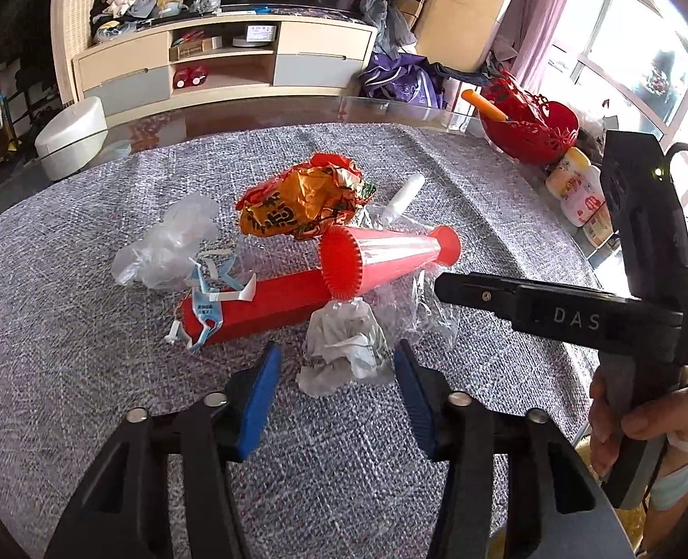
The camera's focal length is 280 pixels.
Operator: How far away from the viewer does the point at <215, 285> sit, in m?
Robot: 0.126 m
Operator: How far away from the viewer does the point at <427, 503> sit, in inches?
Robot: 4.3 in
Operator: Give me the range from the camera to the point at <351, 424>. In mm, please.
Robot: 128 mm
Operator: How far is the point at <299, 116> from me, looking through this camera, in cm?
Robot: 29.9 cm
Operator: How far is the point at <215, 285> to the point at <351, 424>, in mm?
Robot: 98 mm
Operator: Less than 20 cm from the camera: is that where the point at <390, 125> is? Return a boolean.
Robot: False
